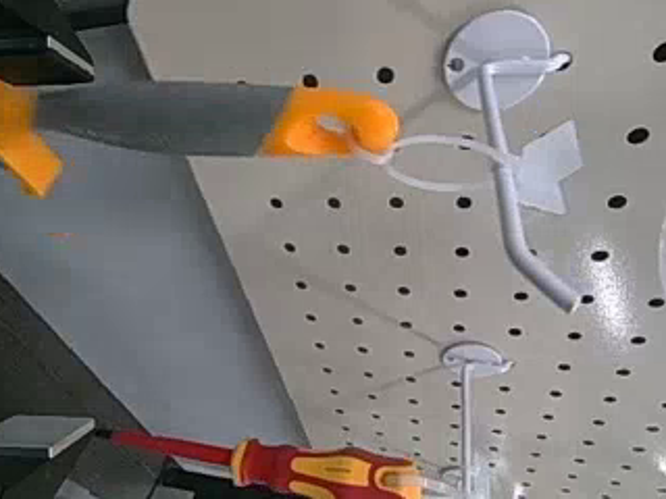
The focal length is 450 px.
Depth of the point at [519, 82] from the viewer?

Around 15.5 centimeters

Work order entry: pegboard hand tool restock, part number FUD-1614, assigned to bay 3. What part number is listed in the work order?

FUD-1614

Quick one: depth of the point at [169, 34]?

Around 17.1 centimeters

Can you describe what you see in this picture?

A pale pegboard with rows of dark holes holds metal hooks, with an orange-handled tool hanging from a white loop on one and a red and yellow screwdriver near another, while gripper jaws show at the left edge.

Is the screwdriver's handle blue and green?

No, the screwdriver's handle is red and yellow.

please estimate depth for the white hook @ [506, 94]

Around 15.8 centimeters

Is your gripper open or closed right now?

Your gripper looks open, with its two jaws spread apart at the left side of the view.

Range to the point at [92, 165]?

Around 26.6 centimeters

